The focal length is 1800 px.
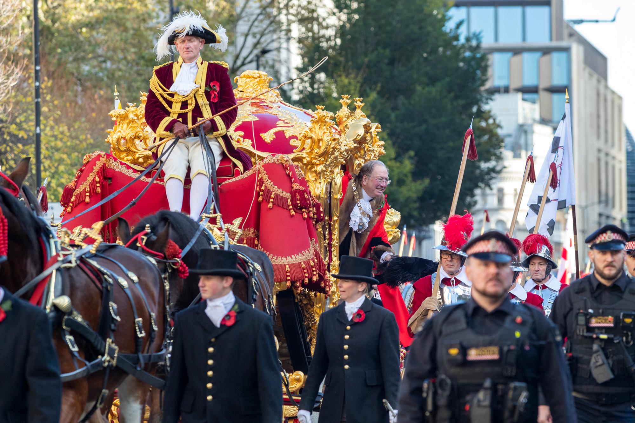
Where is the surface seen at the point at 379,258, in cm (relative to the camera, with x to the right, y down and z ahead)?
(70, 53, 2020)

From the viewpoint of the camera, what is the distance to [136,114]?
62.4 feet

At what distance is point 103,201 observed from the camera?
13.7 meters

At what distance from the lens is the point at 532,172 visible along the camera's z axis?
797 inches

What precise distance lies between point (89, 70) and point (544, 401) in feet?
131

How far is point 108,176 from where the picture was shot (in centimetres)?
1697

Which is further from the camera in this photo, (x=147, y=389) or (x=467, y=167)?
(x=467, y=167)

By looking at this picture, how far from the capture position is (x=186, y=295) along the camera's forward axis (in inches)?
534

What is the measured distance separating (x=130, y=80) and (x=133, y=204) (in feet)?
108

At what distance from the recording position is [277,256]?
54.9ft

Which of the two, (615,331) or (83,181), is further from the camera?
(83,181)

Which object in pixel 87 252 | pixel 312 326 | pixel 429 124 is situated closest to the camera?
pixel 87 252

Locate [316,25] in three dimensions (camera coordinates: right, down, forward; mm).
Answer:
(-27, -6225, 60062)

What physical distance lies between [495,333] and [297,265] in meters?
8.62

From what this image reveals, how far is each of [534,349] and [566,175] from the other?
457 inches

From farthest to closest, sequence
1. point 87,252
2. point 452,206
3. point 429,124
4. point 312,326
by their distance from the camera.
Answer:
1. point 429,124
2. point 312,326
3. point 452,206
4. point 87,252

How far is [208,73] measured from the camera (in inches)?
653

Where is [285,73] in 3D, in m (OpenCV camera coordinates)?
(-1.14, -4.90, 63.66)

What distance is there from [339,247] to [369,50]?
3884cm

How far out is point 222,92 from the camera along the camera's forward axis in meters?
16.7

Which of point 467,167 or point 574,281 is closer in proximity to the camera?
point 574,281

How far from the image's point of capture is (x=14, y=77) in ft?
118

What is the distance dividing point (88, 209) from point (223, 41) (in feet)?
15.2
